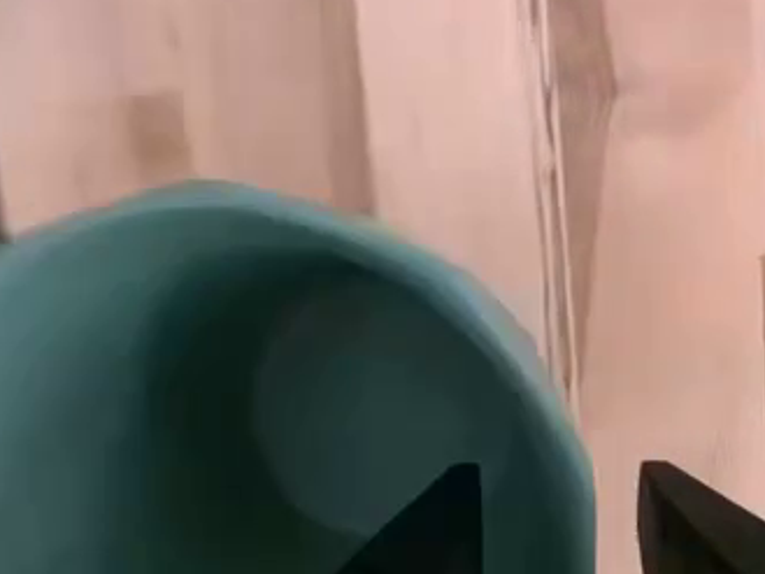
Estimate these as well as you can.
Query: Is the green mug at <203, 482> on the gripper's line, within 30 millimeters?
Result: No.
Query: Along the approach direction, how far must the gripper still advance to reach the green mug at <203, 482>, in mm?
Result: 43 millimeters.
